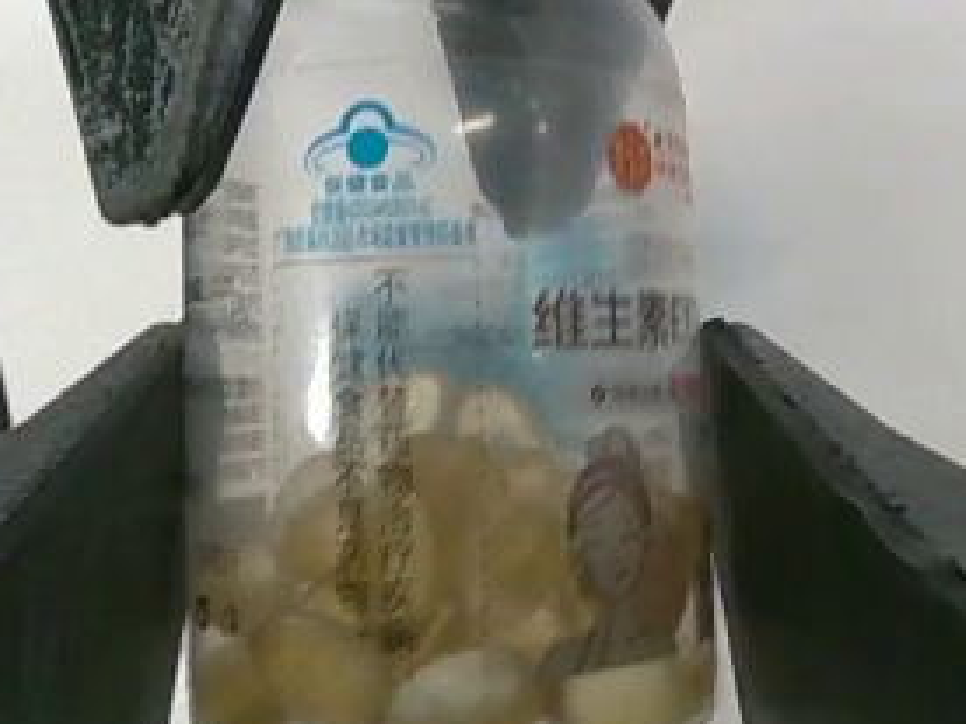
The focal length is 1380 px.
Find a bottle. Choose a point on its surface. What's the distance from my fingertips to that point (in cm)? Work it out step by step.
Where the fingertips would meet: at (453, 352), depth: about 14.9 cm
Bottle: at (442, 379), depth: about 11.5 cm
Forward = object depth - fingertip depth = 11.5 - 14.9 = -3.4 cm
Right of the fingertips: about -0.1 cm
Down from the fingertips: about -0.2 cm
Total distance = sqrt(forward^2 + right^2 + down^2) = sqrt((-3.4)^2 + (-0.1)^2 + (-0.2)^2) = 3.4 cm
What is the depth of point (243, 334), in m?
0.122
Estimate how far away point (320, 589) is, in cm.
11.3
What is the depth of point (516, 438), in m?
0.115
